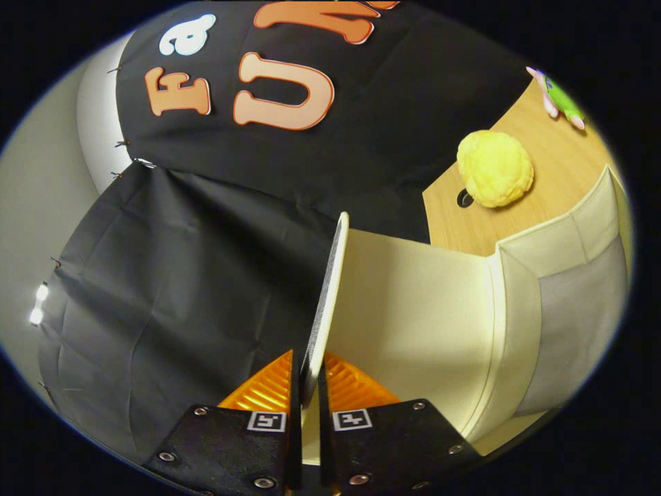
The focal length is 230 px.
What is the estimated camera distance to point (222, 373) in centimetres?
53.4

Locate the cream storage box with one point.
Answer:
[520, 310]

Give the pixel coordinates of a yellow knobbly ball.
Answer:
(494, 169)

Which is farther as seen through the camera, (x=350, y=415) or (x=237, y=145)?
(x=237, y=145)

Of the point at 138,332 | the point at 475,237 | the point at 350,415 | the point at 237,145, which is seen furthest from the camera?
the point at 237,145

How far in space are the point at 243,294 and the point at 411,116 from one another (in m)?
0.84

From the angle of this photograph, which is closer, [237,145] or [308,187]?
[237,145]

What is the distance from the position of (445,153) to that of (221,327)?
97.4 cm

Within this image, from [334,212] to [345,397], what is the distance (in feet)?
2.93

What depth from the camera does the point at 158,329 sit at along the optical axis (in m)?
0.54

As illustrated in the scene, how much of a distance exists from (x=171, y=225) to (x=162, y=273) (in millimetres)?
243

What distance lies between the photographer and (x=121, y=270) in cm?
60.2

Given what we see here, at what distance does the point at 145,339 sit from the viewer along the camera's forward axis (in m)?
0.50

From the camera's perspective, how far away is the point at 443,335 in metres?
0.18

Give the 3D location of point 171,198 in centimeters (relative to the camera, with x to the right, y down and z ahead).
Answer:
(-70.2, -27.0, 81.0)

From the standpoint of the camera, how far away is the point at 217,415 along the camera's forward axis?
55mm

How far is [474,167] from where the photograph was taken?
34.5 centimetres

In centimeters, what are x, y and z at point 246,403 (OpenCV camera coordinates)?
(-3.6, 8.2, 7.5)

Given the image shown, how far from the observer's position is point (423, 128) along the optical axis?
0.56 metres
